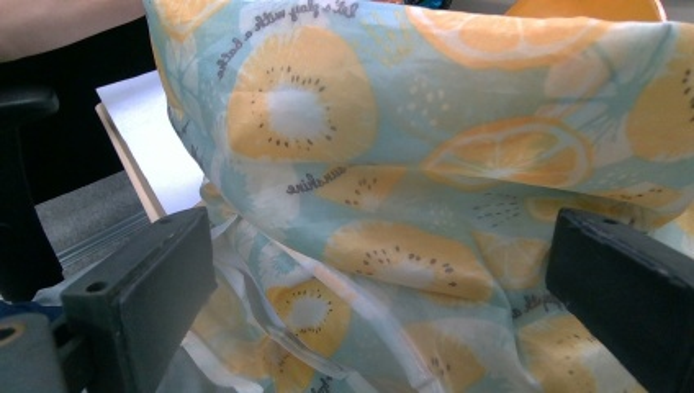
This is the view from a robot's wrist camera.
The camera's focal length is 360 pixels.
Of the surface at [18, 179] and the surface at [169, 166], the one nearer the lens is the surface at [169, 166].
Of the surface at [151, 85] and the surface at [67, 238], the one nearer the lens is the surface at [151, 85].
Of the surface at [105, 172] and the surface at [58, 266], the one nearer the lens is the surface at [58, 266].
The camera sees the surface at [67, 151] at a depth of 125 centimetres.
Straight-line distance, the surface at [169, 166] to the surface at [18, 179]: 21 centimetres.
